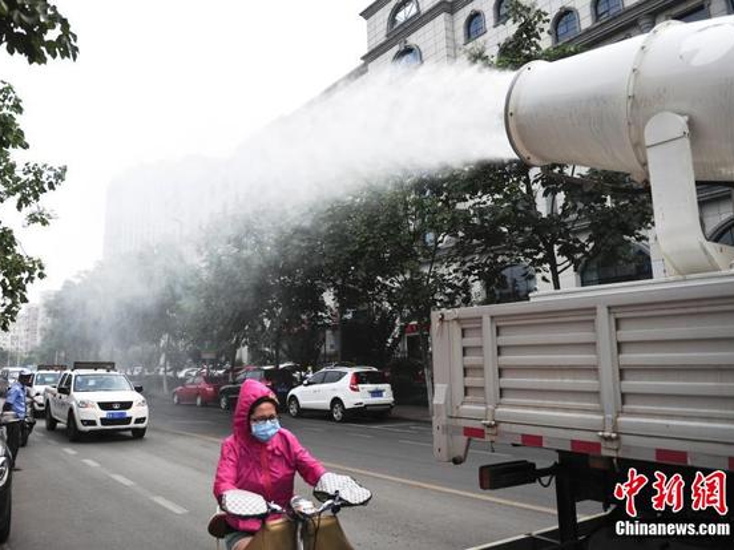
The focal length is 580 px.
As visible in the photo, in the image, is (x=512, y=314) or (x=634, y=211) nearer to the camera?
(x=512, y=314)

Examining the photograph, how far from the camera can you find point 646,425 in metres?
2.68

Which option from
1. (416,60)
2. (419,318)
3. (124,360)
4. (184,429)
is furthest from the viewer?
(124,360)

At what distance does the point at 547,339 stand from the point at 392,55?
28.6 meters

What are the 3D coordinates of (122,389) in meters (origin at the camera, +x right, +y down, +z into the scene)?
(-5.71, 2.69, 13.37)

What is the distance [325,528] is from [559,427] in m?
1.29

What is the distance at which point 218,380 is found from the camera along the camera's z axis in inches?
996

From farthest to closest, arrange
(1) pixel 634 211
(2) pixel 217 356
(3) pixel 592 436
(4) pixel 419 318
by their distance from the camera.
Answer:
(2) pixel 217 356 → (4) pixel 419 318 → (1) pixel 634 211 → (3) pixel 592 436

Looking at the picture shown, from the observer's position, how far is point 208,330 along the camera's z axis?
2676 centimetres

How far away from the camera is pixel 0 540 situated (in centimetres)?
536

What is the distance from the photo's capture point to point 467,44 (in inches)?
1031

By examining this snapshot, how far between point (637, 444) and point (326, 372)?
1632 cm

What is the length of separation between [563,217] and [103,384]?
11.5 m

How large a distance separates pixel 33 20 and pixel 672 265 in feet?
14.5

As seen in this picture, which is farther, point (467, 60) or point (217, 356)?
point (217, 356)

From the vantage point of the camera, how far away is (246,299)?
23.5 m

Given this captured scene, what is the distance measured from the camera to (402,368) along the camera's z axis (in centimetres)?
2581

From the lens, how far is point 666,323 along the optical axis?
2697 mm

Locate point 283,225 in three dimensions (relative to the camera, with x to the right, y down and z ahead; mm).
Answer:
(-3143, -1879, 21773)

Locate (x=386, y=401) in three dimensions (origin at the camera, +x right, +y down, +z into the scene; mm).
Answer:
(572, 3837, 17565)

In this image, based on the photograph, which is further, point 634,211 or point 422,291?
point 422,291

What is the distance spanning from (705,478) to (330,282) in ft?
68.6

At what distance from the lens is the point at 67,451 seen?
11.4 m
